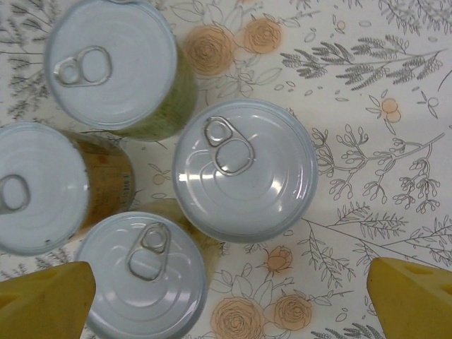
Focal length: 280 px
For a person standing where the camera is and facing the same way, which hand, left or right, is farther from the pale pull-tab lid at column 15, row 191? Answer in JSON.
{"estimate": "right"}
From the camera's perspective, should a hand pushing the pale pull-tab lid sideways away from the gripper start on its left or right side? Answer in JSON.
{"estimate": "right"}
